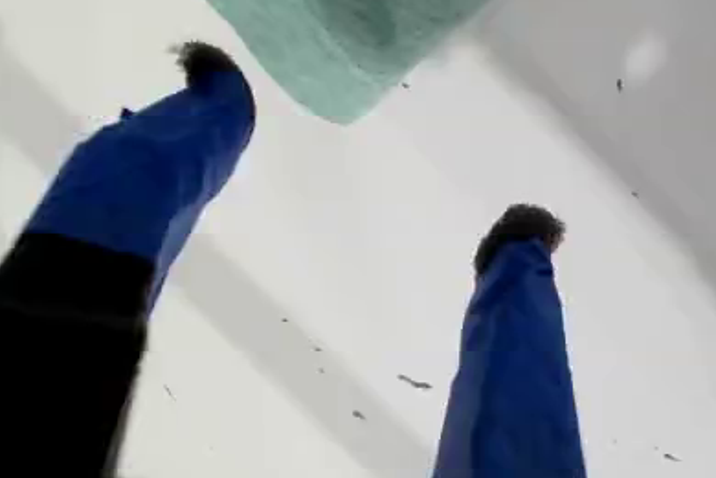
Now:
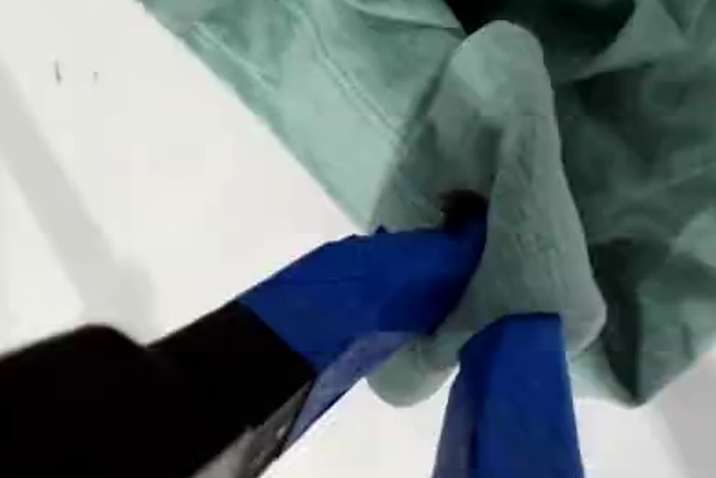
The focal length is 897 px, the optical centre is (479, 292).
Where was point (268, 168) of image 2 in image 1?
out of view
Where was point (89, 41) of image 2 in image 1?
out of view
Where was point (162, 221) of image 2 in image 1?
out of view
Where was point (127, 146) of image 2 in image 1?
out of view
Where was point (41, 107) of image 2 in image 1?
out of view
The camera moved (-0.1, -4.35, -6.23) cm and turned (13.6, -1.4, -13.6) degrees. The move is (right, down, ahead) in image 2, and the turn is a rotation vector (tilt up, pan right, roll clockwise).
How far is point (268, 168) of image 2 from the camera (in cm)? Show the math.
Same point in image 1: out of view, so can't triangulate
Depth ≈ 27.3 cm
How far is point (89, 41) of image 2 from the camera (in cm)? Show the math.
Same point in image 1: out of view, so can't triangulate
Depth ≈ 29.6 cm
